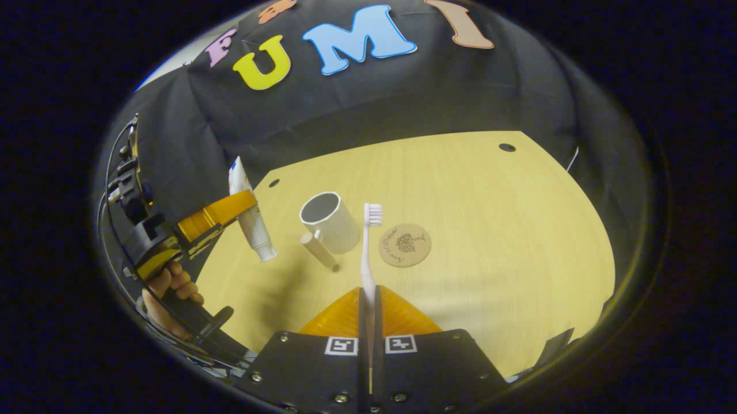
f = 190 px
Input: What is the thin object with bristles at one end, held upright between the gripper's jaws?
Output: It is a toothbrush.
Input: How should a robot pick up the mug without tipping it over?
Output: Grip it gently but firmly by the handle or around its sides, and keep it upright while lifting.
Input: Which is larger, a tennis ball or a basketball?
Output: A basketball
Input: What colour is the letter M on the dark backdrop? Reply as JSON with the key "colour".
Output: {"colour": "blue"}
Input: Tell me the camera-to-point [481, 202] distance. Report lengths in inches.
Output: 11.5 inches.
